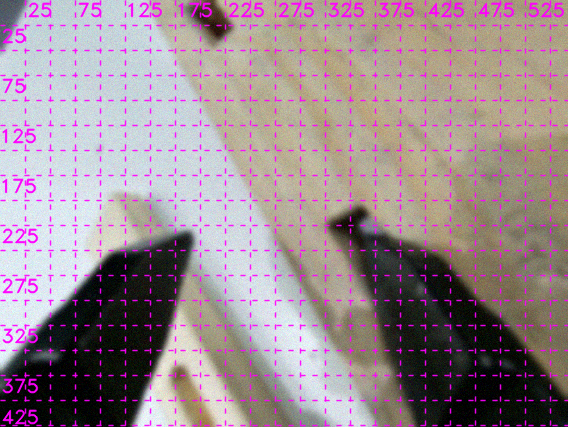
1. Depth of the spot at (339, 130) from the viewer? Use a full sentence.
The distance from the camera to the spot at (339, 130) comes out to 99 mm.
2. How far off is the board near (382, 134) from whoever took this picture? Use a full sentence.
The distance from the camera to the board near (382, 134) is 93 mm.
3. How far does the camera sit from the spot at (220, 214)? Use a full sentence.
The estimated depth of the spot at (220, 214) from the camera is 144 mm.
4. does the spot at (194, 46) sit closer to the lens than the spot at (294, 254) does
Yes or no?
No.
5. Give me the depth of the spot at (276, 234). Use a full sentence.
Looking through the camera, the spot at (276, 234) is about 103 mm away.
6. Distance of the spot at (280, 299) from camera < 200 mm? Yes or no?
Yes.
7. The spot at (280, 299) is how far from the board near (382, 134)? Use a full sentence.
In the real scene, the board near (382, 134) and the spot at (280, 299) are separated by 80 mm, point to point.
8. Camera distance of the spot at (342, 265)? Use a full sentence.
The spot at (342, 265) has a depth from the camera of 92 mm.
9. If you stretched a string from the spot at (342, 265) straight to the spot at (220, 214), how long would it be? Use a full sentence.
Measured in 3D, the distance from the spot at (342, 265) to the spot at (220, 214) is 78 mm.
